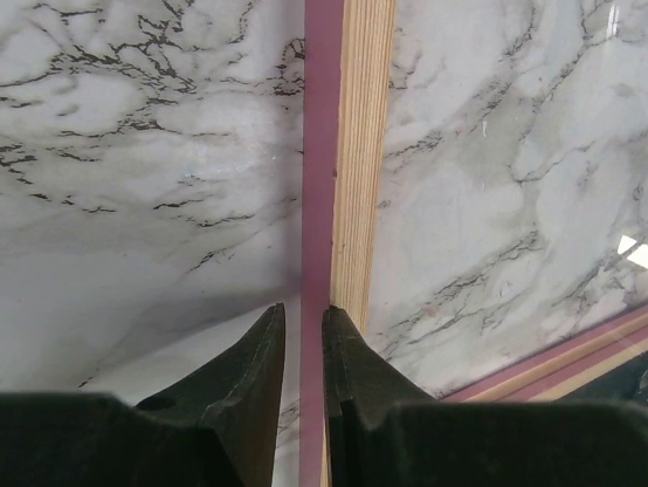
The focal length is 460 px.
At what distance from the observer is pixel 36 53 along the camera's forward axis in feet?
0.326

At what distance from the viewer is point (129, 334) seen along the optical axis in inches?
5.41

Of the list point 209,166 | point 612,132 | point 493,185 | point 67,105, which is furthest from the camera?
point 612,132

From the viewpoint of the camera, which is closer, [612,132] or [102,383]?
[102,383]

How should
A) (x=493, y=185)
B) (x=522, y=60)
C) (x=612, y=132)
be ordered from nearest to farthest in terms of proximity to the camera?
(x=522, y=60), (x=493, y=185), (x=612, y=132)

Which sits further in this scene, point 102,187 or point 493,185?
point 493,185

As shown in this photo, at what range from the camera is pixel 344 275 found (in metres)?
0.148

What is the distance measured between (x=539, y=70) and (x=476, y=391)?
17.1cm

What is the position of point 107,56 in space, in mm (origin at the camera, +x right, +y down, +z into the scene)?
(-50, -43, 106)

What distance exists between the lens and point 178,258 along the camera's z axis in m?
0.135

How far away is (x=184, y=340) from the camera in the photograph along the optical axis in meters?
0.148

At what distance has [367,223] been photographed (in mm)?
146

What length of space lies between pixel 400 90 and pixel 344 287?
6.7cm

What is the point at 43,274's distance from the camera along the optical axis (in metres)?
0.118

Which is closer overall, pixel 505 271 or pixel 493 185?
pixel 493 185

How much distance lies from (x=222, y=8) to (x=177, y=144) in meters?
0.035

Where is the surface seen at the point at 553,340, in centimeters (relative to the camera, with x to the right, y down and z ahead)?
(14.9, 6.2, 29.1)

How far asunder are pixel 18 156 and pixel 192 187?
4.1 centimetres

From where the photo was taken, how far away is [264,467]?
3.63 inches

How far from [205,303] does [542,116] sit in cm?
15.5

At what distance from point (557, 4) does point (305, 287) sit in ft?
0.455

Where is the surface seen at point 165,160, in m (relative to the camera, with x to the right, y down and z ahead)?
(-0.042, -0.022, 0.122)

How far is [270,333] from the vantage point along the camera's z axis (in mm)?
115
